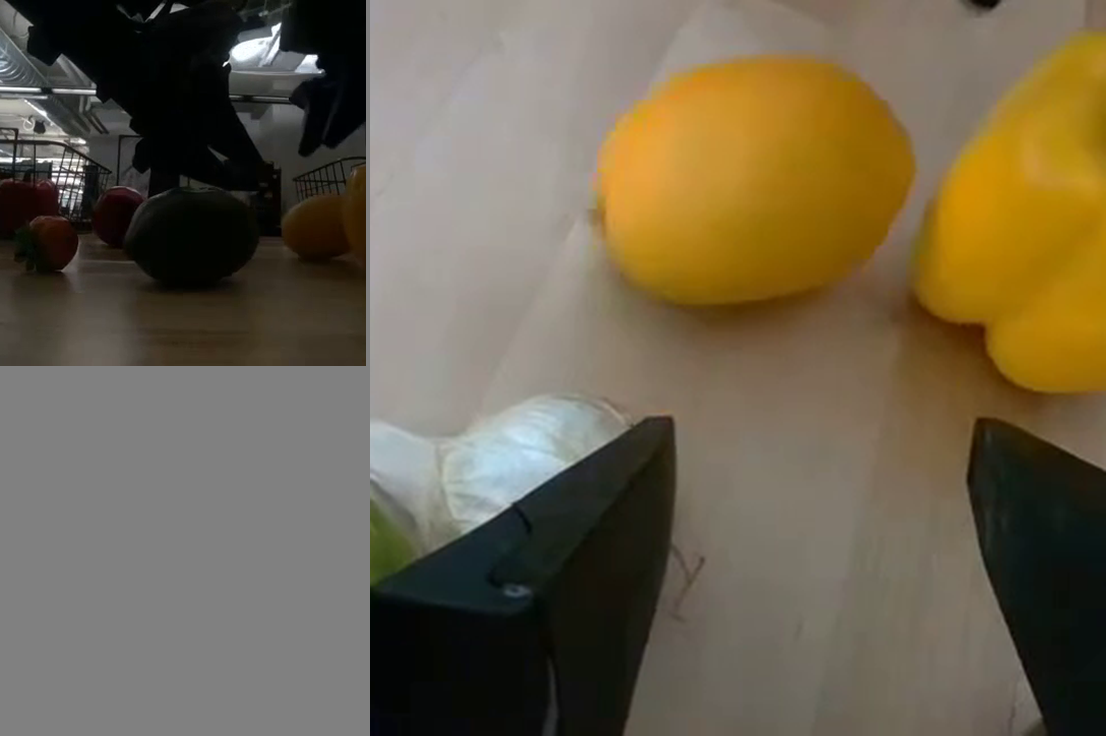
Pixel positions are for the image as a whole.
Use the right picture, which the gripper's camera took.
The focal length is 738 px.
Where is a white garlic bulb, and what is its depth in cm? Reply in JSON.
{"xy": [505, 452], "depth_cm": 12.6}
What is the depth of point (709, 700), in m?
0.15
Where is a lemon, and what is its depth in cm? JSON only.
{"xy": [755, 173], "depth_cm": 15.5}
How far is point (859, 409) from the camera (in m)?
0.19
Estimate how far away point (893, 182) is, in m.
0.17
